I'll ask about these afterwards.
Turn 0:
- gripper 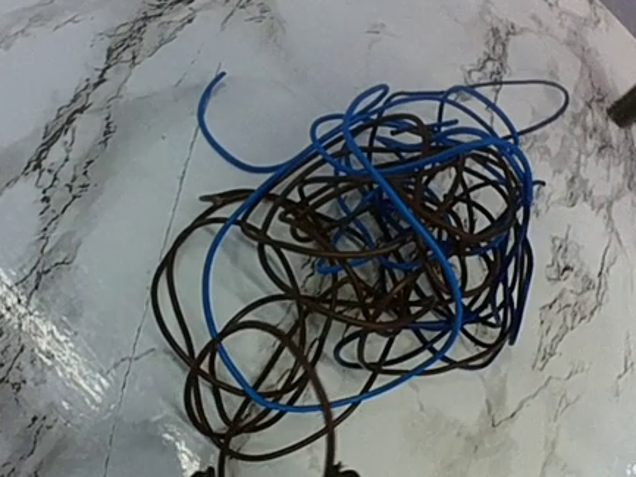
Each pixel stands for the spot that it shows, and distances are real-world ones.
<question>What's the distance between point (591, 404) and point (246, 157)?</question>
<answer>I'd say 18.0 centimeters.</answer>
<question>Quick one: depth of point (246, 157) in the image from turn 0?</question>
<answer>It's about 17.0 centimeters away.</answer>
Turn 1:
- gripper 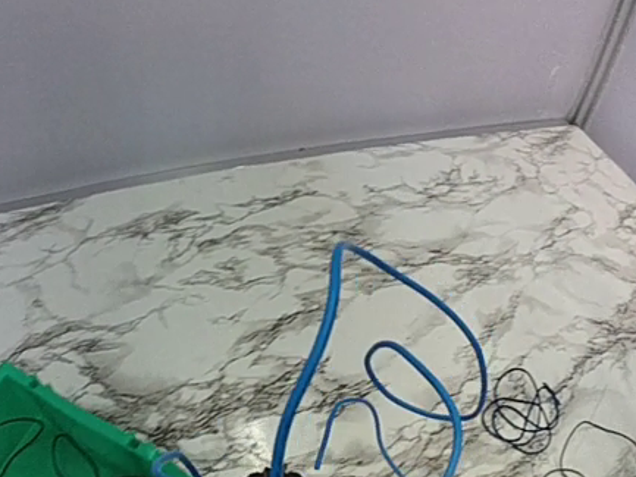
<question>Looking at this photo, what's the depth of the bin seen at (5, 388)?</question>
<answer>29.9 centimeters or so.</answer>
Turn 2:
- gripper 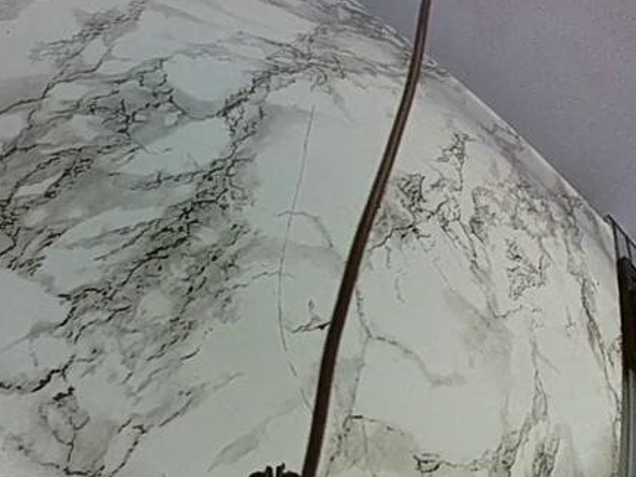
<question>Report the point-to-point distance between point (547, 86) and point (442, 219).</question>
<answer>Just about 38.8 centimeters.</answer>
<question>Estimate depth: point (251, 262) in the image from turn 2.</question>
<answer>Depth: 19.5 centimeters.</answer>
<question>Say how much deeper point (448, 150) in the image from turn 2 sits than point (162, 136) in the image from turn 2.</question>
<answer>17.3 centimeters, approximately.</answer>
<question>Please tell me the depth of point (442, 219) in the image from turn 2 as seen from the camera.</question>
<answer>Estimated at 30.5 centimeters.</answer>
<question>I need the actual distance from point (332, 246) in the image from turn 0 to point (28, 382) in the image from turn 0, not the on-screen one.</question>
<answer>Approximately 10.5 centimeters.</answer>
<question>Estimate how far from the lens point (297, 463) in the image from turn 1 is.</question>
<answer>36.7 centimeters from the camera.</answer>
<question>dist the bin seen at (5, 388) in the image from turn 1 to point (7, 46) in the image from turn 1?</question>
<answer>Just about 34.2 centimeters.</answer>
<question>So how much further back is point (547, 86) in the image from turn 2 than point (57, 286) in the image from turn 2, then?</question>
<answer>It's 42.8 centimeters farther away.</answer>
